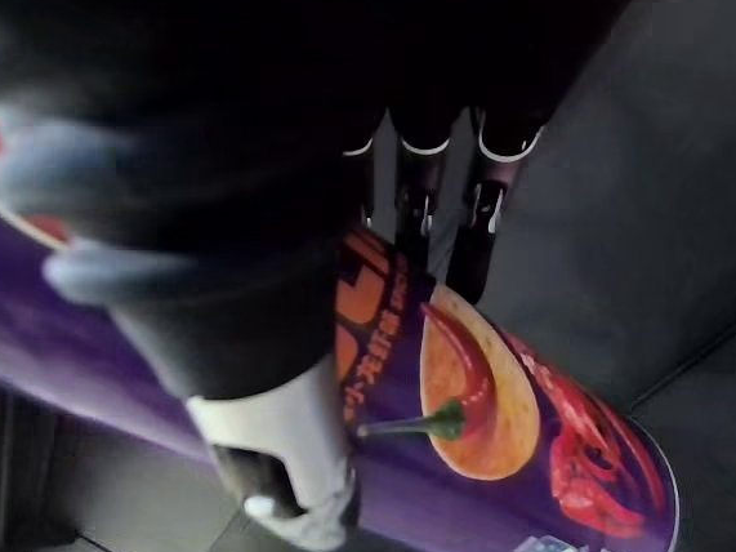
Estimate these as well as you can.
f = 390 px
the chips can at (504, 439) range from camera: 9.4 centimeters.
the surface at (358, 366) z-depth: 8.1 centimeters.
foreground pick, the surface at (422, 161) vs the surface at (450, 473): The surface at (450, 473).
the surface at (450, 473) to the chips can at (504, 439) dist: 1.6 centimeters.
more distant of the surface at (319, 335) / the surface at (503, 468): The surface at (503, 468).
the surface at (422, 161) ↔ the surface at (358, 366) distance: 7.3 centimeters.
